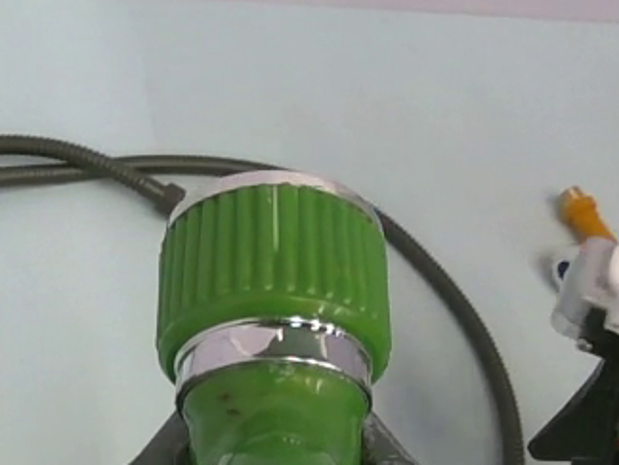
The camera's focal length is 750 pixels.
Question: What is the depth value of point [33, 201] in cm? Round it. Format: JSON
Answer: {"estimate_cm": 50}

Question: What's the depth of point [501, 178] in this frame in cm? Round it. Format: JSON
Answer: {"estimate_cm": 64}

Question: Next, the distance between point [528, 198] and point [346, 265]. I need it in cm. Round it. Format: JSON
Answer: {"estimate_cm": 55}

Question: What is the distance between the camera and point [346, 265] in cm? Round it. Format: JSON
Answer: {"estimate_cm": 11}

Question: What is the distance between the camera and point [203, 452] in cm? Round it. Format: JSON
Answer: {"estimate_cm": 10}

